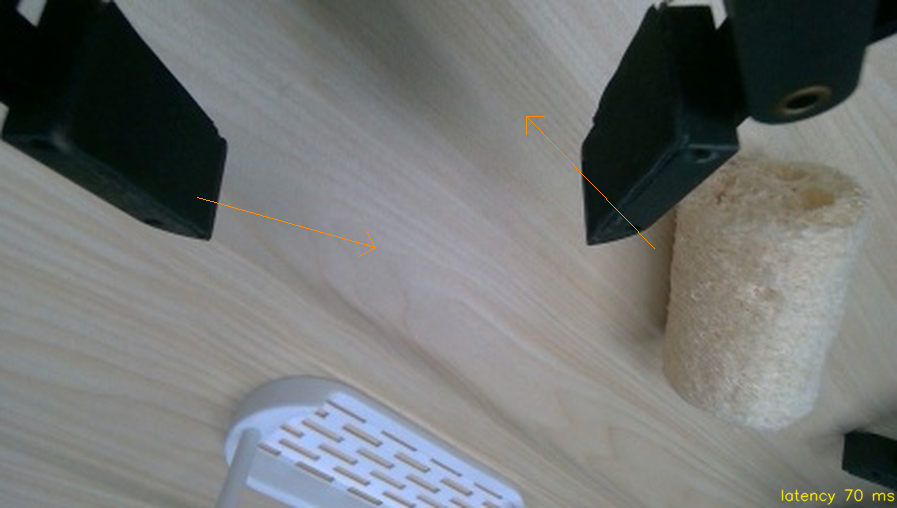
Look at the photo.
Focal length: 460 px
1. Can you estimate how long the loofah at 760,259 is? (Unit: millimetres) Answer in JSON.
{"value_mm": 88}
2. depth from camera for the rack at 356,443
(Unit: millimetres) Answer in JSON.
{"value_mm": 217}
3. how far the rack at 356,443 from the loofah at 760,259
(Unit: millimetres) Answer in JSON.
{"value_mm": 182}
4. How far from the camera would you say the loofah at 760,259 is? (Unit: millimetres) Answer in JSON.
{"value_mm": 130}
